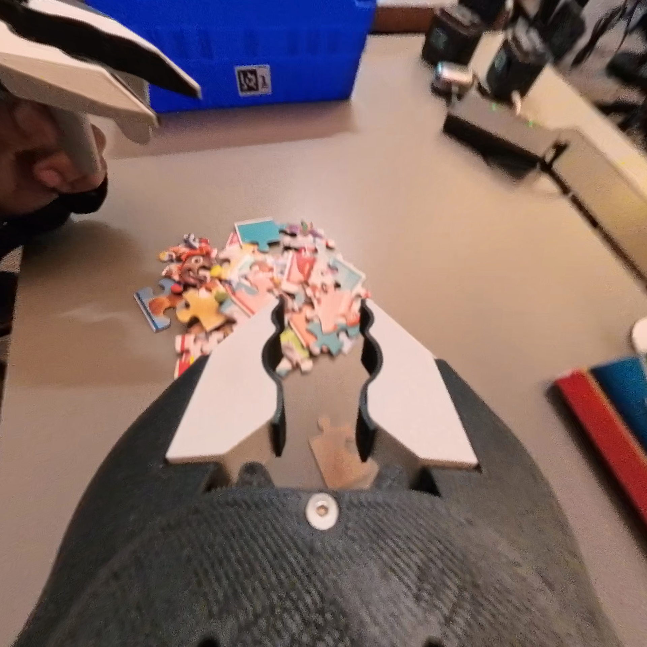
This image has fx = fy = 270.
How far does point x=349, y=623 lie from the point of view of this shot? Give it in metres. Just the number. Answer: 0.038
How far does point x=121, y=546 lie from the point of view of this shot? Give it in metres. Just the number. Answer: 0.049
How far does point x=279, y=321 lie from the point of view of this shot? Give it in metres. Just the number. Answer: 0.121
